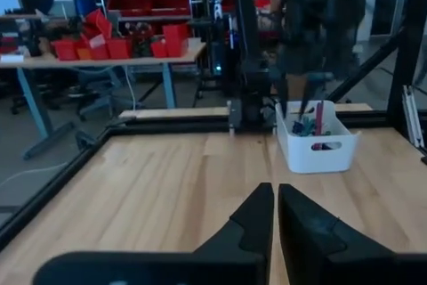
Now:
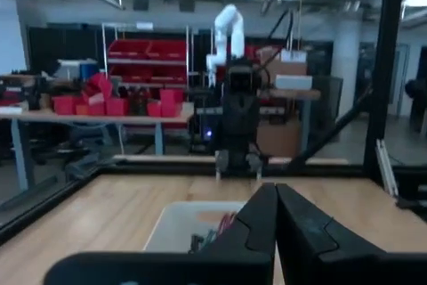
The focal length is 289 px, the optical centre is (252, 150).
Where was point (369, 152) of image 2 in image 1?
[394, 98]
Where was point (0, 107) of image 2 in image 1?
[1, 55]
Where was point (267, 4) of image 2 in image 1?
out of view
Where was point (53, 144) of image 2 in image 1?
[63, 88]
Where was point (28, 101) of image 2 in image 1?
[27, 47]
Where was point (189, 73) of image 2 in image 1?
[192, 1]
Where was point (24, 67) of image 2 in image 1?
[17, 4]
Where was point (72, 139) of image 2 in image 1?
[81, 82]
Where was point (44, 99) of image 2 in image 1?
[43, 43]
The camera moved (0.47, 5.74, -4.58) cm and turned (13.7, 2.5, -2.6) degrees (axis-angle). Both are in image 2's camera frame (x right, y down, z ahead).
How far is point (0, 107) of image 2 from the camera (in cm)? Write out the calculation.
In image 1: (1, 55)
Lens distortion: small
Without the rotation = (1, 55) rotated by (-13.7, -2.5, 2.6) degrees = (-5, 114)
Disparity in y = 114 - 107 = 7 px, too small to triangulate
Depth by eye ≈ 232.2 cm
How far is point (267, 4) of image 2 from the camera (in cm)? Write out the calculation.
In image 1: out of view, so can't triangulate
Depth by eye ≈ 447.7 cm
